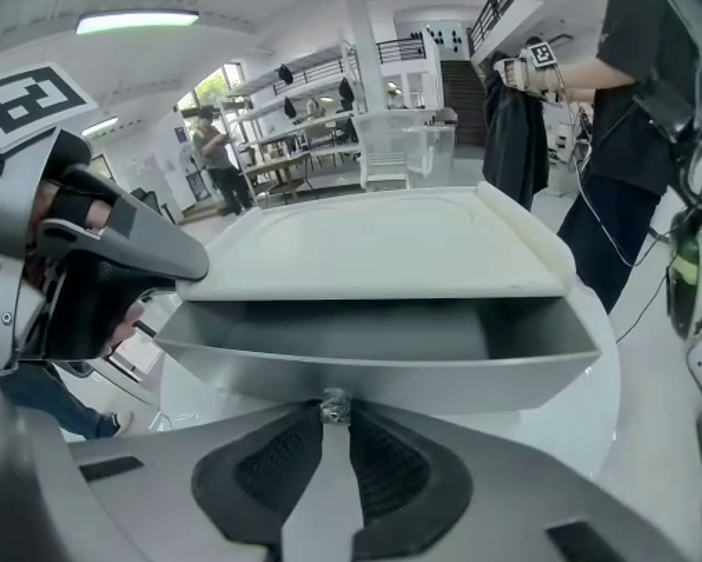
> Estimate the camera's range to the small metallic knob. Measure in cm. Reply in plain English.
The small metallic knob sits about 9.4 cm away.
